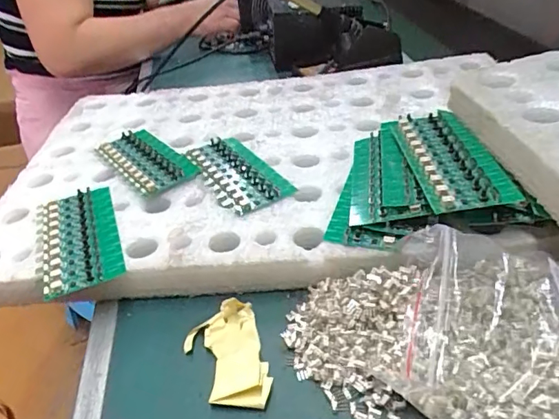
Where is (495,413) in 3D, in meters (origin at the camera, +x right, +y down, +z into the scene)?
(0.123, 0.115, 0.284)

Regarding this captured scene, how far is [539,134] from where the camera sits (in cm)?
36.3

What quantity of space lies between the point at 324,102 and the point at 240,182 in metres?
0.202

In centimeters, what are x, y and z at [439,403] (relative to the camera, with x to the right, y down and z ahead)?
(9.5, 11.5, 29.7)

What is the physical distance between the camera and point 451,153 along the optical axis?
0.408 metres

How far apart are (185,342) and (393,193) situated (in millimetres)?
198

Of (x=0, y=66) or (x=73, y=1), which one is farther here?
(x=0, y=66)

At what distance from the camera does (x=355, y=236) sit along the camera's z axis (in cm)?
39.5

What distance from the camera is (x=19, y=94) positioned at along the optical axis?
0.996 meters

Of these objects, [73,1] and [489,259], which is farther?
[73,1]

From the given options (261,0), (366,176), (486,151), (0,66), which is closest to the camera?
(486,151)

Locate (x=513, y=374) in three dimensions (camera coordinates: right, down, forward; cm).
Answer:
(13.9, 9.8, 29.8)

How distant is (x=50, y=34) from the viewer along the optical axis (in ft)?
2.812

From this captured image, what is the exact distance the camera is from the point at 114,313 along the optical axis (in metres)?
0.407

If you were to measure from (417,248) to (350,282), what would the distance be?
5.5 cm

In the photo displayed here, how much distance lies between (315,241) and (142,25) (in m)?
0.654

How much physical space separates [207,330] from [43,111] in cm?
79.4

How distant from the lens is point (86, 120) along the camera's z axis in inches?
25.57

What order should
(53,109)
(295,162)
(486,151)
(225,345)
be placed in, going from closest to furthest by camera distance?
1. (225,345)
2. (486,151)
3. (295,162)
4. (53,109)

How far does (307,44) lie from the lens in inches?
31.43

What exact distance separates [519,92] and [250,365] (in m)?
0.308

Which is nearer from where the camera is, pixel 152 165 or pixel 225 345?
pixel 225 345

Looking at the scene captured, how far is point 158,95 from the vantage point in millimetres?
690
